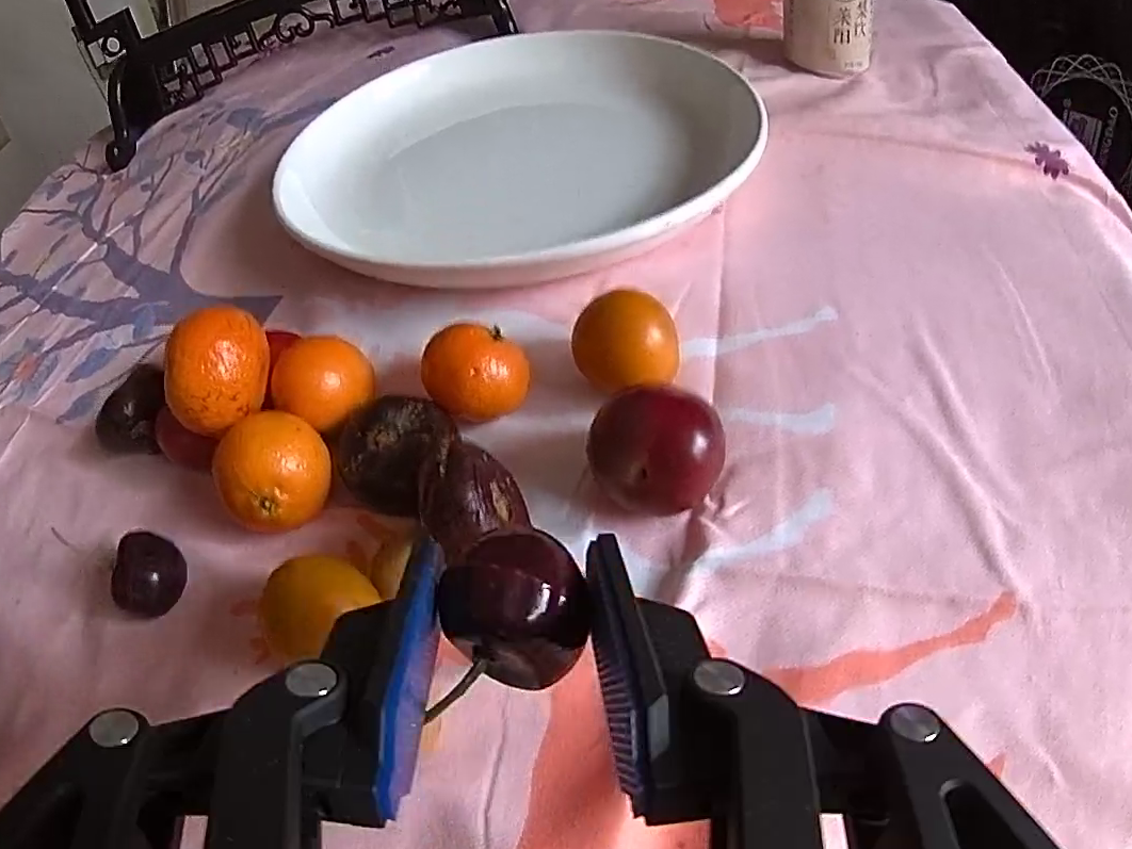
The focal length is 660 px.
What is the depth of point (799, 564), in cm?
17.5
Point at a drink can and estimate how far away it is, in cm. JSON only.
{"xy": [830, 10], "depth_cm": 34.3}
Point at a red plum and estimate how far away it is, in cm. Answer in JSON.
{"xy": [658, 449], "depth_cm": 17.7}
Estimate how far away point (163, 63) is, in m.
0.509
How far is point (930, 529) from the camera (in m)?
0.171
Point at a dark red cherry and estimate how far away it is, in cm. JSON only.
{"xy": [519, 608], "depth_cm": 10.2}
